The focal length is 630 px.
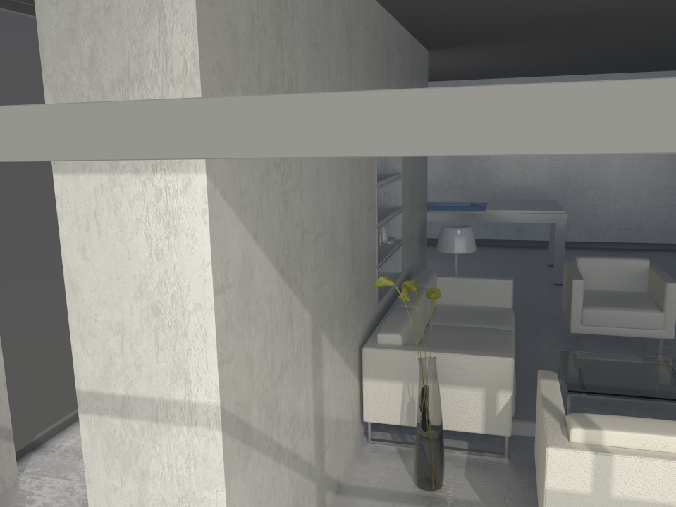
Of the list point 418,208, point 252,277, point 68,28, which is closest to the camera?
point 68,28

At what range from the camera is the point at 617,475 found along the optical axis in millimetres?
2247

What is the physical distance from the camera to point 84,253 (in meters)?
1.82

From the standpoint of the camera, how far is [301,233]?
8.04 ft

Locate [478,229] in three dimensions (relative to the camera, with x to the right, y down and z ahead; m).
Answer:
(2.17, -0.36, 9.63)

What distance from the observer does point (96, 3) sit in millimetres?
1659

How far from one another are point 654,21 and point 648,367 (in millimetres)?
2500

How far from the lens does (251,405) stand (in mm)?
2012

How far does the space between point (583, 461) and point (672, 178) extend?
7.76 meters

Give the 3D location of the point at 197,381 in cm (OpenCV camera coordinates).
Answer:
(-41, 37, 179)

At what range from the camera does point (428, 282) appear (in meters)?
4.62

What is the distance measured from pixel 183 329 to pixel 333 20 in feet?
5.48

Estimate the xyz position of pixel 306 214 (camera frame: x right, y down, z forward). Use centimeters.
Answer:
(-13, -16, 250)

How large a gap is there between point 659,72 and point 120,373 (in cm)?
888

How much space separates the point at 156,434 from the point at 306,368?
0.81 metres

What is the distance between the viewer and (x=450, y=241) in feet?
17.7

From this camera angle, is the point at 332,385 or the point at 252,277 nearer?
the point at 252,277

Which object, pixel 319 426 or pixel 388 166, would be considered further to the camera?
pixel 388 166

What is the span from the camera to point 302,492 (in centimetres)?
255

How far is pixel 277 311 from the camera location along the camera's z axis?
7.27 feet

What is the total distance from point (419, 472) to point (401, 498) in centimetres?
15

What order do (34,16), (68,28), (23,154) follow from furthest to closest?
(34,16) > (68,28) > (23,154)

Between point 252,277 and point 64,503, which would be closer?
point 252,277
